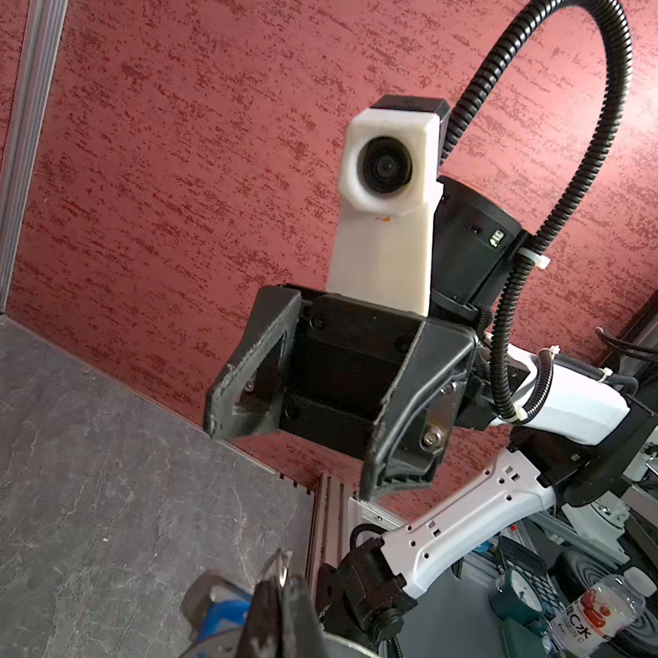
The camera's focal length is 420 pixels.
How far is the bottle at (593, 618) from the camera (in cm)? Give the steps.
Actual size ~ 17.9 cm
Opposite edges: (560, 644), (648, 576)
Apparent size = sqrt((648 - 560)**2 + (644 - 576)**2) = 111 px
Distance from the camera = focal length * actual size / apparent size = 420 * 17.9 / 111 = 67.7 cm
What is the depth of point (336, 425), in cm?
20.0
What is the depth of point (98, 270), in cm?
77.0
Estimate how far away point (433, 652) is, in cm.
61.6
